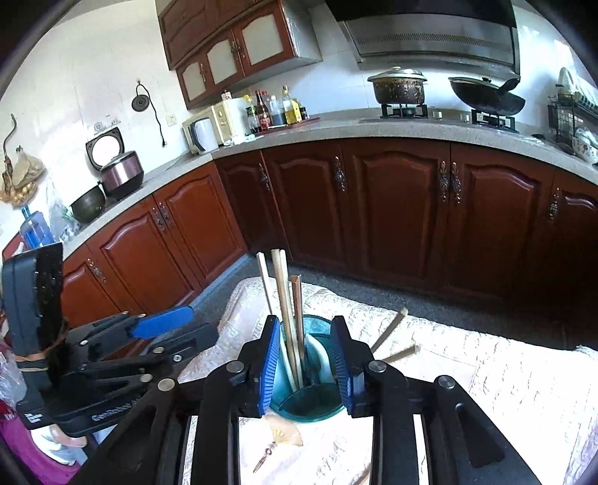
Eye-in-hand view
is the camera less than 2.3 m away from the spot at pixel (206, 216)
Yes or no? Yes
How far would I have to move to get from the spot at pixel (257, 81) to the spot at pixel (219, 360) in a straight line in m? That's roughly 1.673 m.
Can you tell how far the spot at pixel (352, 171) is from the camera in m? That's 0.813 m.
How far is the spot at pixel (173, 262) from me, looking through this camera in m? Maybe 1.130 m.
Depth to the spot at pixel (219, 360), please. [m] Maybe 0.394 m.
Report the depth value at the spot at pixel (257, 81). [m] 1.199 m or so.
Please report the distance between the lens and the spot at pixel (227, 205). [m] The spot at pixel (227, 205) sits about 1.343 m away.
